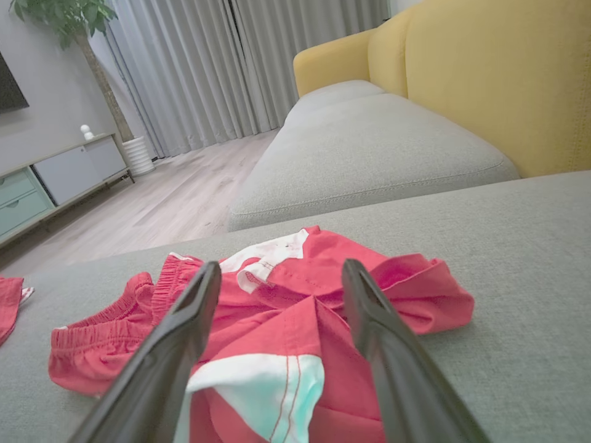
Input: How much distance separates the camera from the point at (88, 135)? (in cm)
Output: about 273.1 centimetres
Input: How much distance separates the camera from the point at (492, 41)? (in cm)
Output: about 63.3 centimetres
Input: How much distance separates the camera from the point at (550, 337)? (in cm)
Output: about 17.8 centimetres
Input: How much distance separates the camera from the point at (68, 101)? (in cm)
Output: about 274.6 centimetres
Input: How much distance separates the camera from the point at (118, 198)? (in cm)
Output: about 253.0 centimetres
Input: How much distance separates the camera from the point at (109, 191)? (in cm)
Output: about 291.4 centimetres
